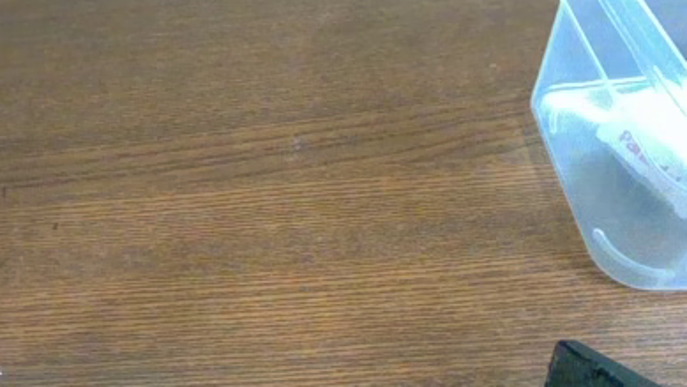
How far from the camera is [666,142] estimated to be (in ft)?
0.628

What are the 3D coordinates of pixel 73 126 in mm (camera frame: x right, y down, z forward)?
(-144, -36, 289)

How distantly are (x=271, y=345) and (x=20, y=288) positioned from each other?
0.113 metres

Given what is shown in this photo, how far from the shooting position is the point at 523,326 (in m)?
0.232

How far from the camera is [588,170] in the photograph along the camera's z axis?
0.252m

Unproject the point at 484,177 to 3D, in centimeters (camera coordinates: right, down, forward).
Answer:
(6.4, -0.8, 27.3)

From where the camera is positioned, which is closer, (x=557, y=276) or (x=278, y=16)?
(x=557, y=276)

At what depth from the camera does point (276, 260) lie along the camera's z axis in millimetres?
246

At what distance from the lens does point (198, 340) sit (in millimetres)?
224

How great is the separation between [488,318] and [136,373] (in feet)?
0.452

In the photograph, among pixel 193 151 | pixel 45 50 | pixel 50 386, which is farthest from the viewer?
pixel 45 50

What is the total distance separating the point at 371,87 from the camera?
30.7cm

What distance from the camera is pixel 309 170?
0.274 m

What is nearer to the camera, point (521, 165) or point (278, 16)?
point (521, 165)

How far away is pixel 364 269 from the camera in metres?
0.244

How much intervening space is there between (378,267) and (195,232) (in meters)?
0.082

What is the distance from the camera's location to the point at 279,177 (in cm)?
27.1

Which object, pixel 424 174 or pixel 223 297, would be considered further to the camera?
pixel 424 174

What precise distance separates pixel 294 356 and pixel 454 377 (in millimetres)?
60

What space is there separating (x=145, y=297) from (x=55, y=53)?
18.1 cm

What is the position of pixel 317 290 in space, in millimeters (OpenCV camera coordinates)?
(-12, 40, 238)

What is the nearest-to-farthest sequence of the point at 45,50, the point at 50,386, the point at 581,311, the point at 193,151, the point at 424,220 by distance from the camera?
the point at 50,386 < the point at 581,311 < the point at 424,220 < the point at 193,151 < the point at 45,50

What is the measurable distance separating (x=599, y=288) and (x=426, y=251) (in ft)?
0.223
